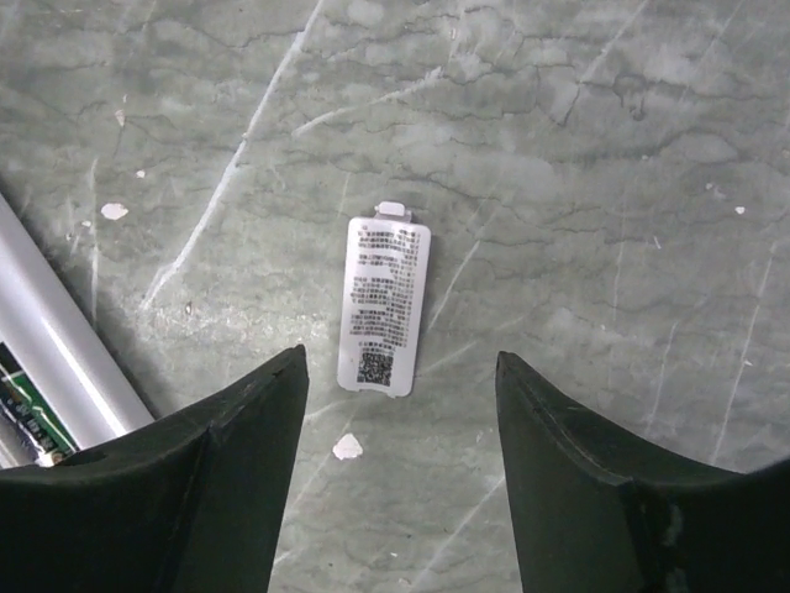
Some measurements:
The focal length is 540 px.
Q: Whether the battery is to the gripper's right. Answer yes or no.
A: no
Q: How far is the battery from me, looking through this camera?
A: roughly 16.2 cm
